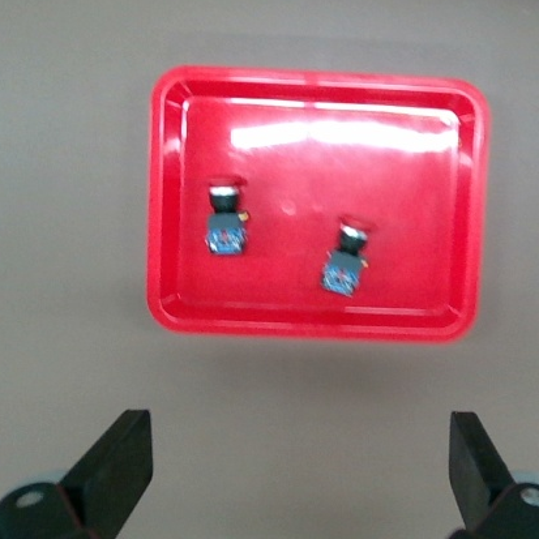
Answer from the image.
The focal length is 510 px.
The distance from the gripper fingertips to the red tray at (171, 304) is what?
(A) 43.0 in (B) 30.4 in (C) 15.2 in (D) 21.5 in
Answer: C
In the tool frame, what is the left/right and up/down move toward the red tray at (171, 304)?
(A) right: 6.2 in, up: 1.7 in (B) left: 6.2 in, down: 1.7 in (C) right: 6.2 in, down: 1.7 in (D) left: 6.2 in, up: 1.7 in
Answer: B
